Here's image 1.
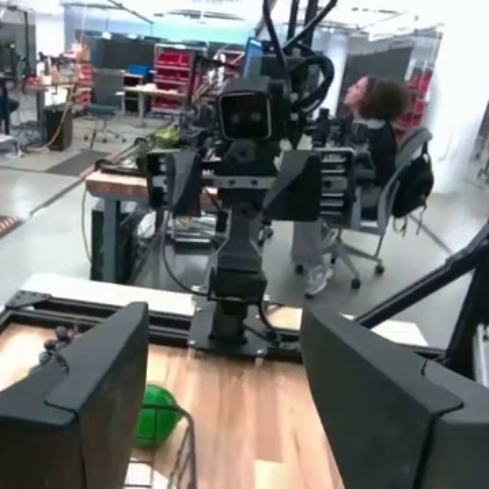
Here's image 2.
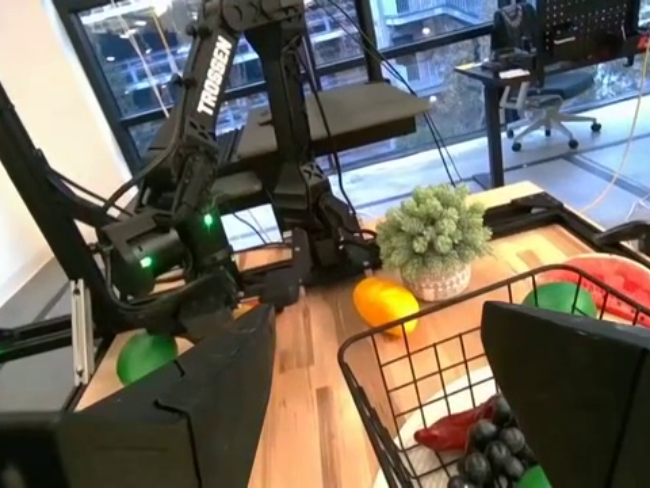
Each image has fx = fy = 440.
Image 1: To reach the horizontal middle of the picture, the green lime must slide right.
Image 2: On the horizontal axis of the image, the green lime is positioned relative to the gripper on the right.
